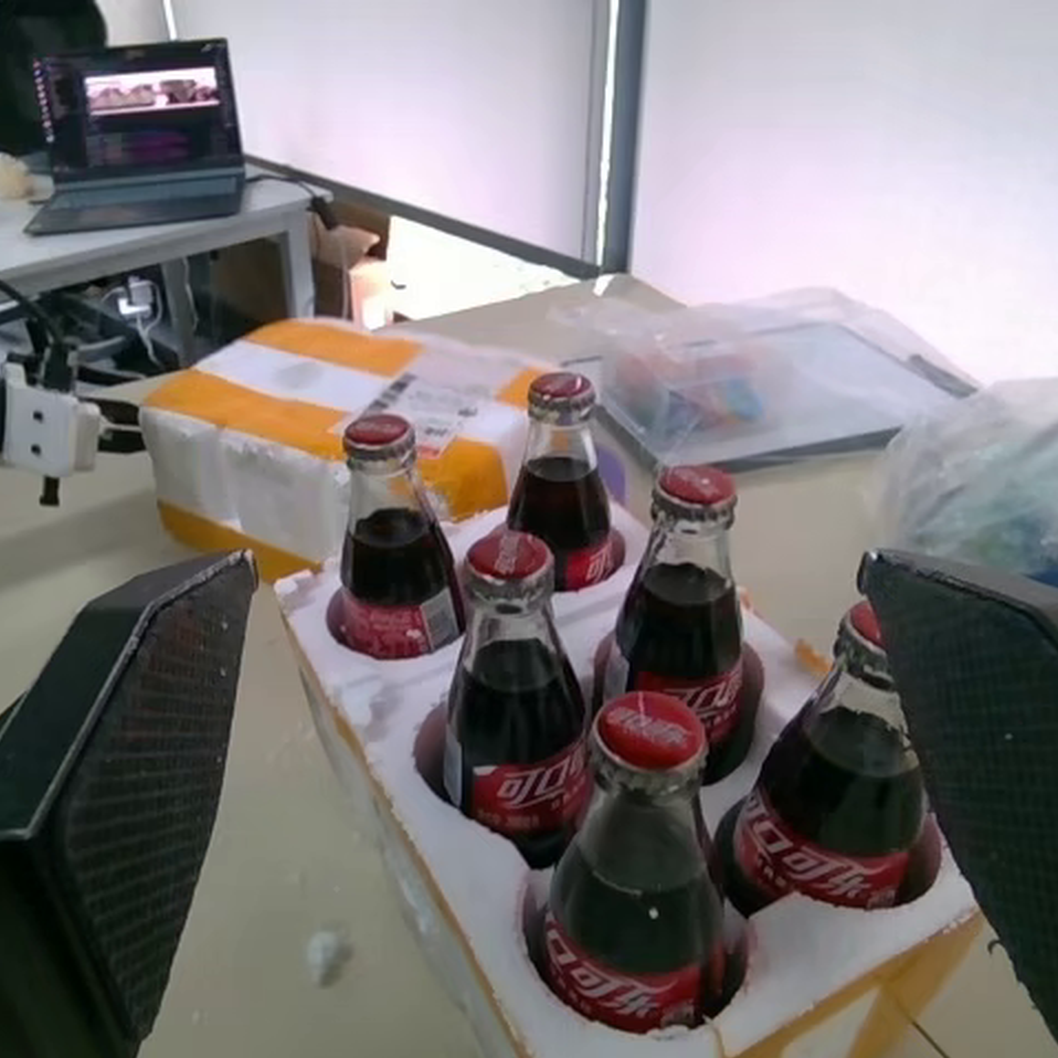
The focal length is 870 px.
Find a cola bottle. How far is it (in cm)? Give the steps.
Position in the image: (559, 502)
Opposite edges: (536, 380), (577, 588)
Size in the image = √((577 − 536)² + (588 − 380)²) = 212 px
Physical size ≈ 9.6 cm
Distance = focal length × physical size ÷ size in the image = 870 × 9.6 ÷ 212 = 39.4 cm
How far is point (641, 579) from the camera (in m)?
0.32
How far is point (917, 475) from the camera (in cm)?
52.9
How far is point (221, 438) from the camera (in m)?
0.52
